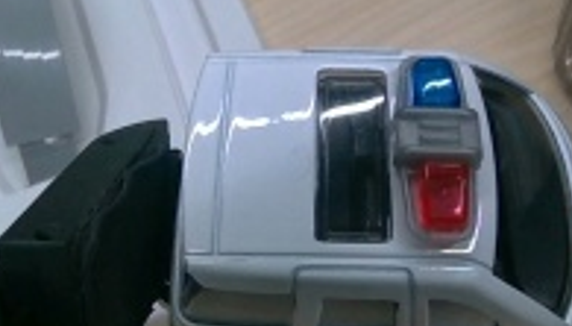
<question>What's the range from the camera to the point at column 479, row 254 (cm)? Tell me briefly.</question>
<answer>Around 7.4 cm.</answer>
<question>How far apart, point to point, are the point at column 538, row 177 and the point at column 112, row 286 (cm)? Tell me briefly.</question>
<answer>Approximately 5.6 cm.</answer>
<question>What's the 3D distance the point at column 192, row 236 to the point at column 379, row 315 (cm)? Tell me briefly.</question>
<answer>Roughly 2.5 cm.</answer>
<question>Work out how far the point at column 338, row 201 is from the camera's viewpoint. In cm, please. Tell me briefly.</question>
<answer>Close to 7.7 cm.</answer>
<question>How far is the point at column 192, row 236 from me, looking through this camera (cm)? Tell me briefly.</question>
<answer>The camera is 7.7 cm from the point at column 192, row 236.</answer>
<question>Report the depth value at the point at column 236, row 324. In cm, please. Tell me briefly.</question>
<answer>8.0 cm from the camera.</answer>
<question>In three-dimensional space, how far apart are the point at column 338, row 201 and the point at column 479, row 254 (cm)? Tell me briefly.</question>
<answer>About 1.8 cm apart.</answer>
